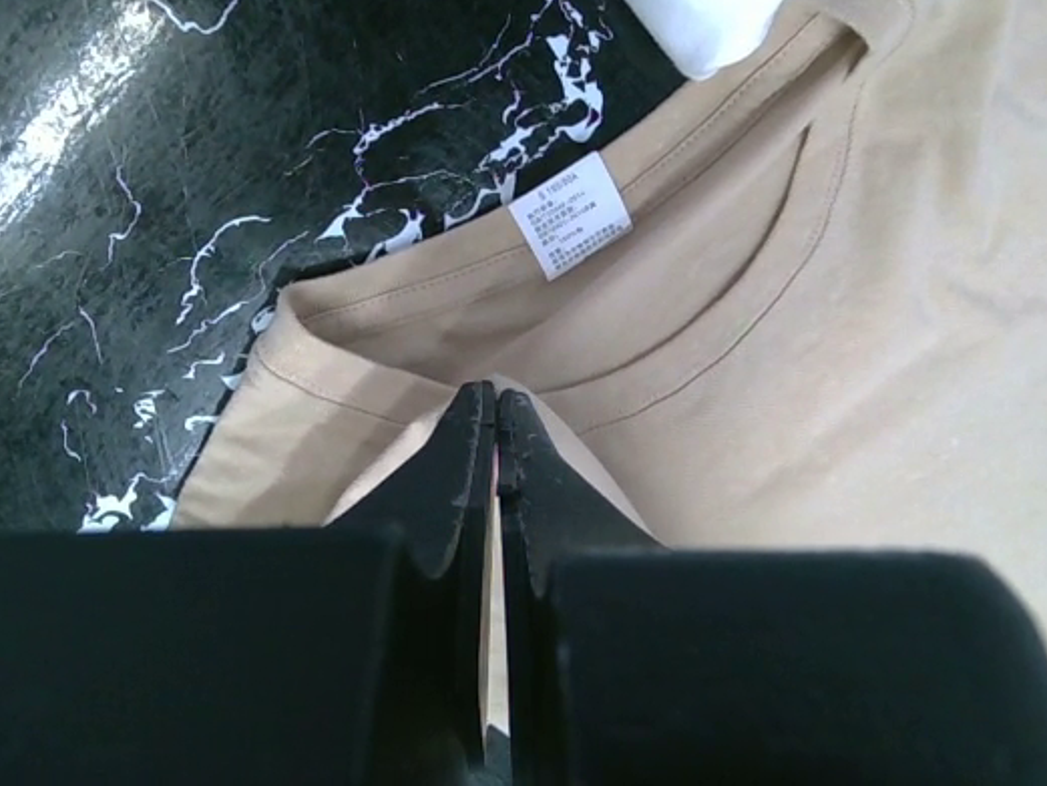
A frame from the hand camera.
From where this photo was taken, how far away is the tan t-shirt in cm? Approximately 28.0 cm.
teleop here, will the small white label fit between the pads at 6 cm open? Yes.
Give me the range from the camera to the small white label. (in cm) I'd estimate 23.3 cm.
